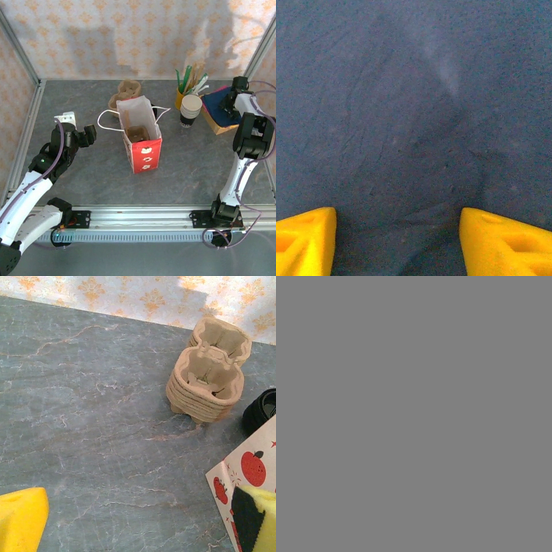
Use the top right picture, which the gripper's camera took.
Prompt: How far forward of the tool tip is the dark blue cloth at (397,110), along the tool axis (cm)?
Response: 0.7 centimetres or so.

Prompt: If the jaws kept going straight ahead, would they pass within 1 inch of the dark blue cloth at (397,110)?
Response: no

